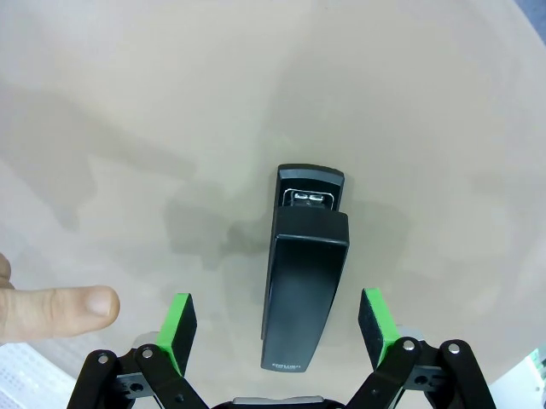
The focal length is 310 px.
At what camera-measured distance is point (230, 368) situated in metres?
0.221

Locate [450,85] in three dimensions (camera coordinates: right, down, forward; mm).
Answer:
(86, -61, 126)

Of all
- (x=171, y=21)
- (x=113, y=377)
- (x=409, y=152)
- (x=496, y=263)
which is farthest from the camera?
(x=496, y=263)

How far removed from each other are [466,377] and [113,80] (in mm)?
193

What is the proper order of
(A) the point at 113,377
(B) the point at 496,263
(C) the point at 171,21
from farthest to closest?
(B) the point at 496,263, (C) the point at 171,21, (A) the point at 113,377

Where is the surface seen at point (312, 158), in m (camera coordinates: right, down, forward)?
(0.019, -0.025, 0.147)

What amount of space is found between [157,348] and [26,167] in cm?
16.1

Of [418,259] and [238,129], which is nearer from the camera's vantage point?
[238,129]

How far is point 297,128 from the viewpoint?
0.141m

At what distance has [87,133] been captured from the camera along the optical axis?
14.7 cm

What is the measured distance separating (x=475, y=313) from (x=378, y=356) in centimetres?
14.2

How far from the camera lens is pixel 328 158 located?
0.147 m

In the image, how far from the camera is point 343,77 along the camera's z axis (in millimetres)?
130

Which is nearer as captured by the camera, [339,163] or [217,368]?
[339,163]

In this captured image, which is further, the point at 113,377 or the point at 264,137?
the point at 264,137

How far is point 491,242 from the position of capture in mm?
160

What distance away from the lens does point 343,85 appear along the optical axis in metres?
0.131

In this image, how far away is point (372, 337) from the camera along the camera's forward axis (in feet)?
0.366

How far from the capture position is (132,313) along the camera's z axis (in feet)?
0.666

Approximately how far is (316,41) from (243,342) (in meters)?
0.193

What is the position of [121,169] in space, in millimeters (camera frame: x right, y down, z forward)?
(-84, -23, 155)

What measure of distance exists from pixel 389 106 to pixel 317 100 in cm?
3.4
